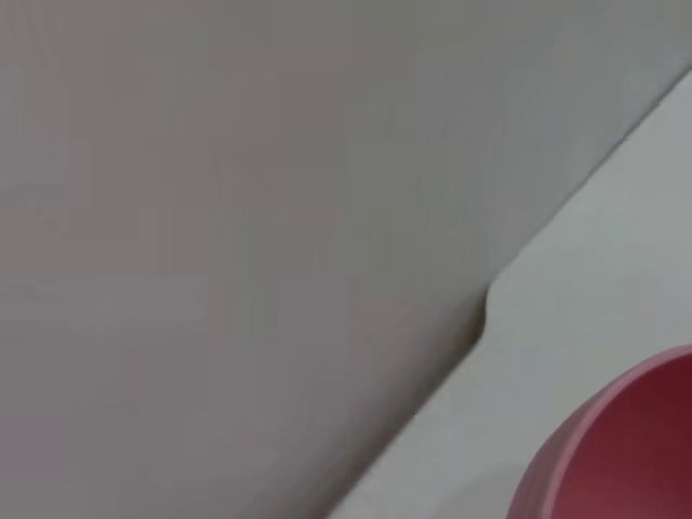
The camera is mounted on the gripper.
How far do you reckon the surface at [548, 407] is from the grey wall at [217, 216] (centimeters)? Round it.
24cm
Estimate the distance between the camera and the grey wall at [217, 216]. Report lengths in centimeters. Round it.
27cm
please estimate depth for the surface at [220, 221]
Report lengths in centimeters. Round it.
27cm
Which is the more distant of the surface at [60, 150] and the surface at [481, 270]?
the surface at [481, 270]
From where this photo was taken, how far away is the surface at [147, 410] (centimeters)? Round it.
29cm
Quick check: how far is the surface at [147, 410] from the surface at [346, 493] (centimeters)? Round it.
15cm
